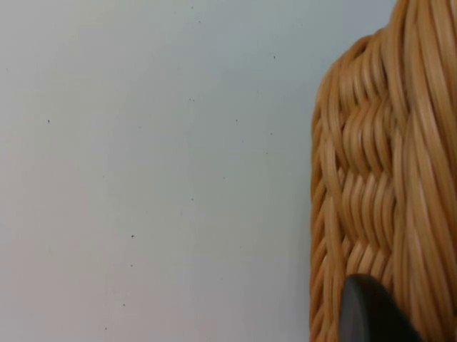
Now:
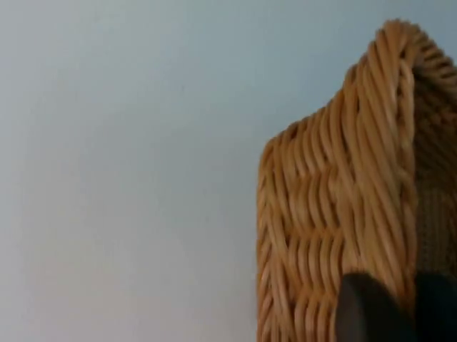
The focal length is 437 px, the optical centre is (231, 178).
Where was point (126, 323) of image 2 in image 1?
[185, 215]
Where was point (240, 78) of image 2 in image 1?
[322, 72]
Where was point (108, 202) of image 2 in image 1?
[199, 117]
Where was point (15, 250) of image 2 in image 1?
[124, 119]
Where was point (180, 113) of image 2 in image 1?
[270, 77]
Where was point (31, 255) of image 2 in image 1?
[134, 128]
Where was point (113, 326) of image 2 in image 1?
[175, 212]
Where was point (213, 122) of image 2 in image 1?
[293, 95]
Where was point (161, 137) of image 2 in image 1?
[251, 88]
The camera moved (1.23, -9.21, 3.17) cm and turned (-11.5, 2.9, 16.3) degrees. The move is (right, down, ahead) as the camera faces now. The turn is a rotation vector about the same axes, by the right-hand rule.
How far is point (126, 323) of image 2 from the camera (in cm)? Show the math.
Match in image 1: (185, 215)
Lens distortion: small
Corrected for the turn = (185, 215) rotated by (11.5, -2.9, -16.3) degrees = (163, 143)
Shift in y = 143 - 323 = -180 px
Pixels from centre = 143 - 178 = -35 px
Depth = (focal length · move down - pixels from centre · move ahead) / shift = (437 · (-9.21) - (-35) · 3.17) / (-180) = (-4024.77 - (-110.95)) / (-180) = -3913.82 / (-180) = 21.7 cm
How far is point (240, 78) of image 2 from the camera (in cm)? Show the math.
Match in image 1: (322, 72)
Lens distortion: small
Corrected for the turn = (322, 72) rotated by (11.5, -2.9, -16.3) degrees = (257, -45)
Shift in y = -45 - 78 = -123 px
Pixels from centre = -45 - 178 = -223 px
Depth = (focal length · move down - pixels from centre · move ahead) / shift = (437 · (-9.21) - (-223) · 3.17) / (-123) = (-4024.77 - (-706.91)) / (-123) = -3317.86 / (-123) = 27.0 cm
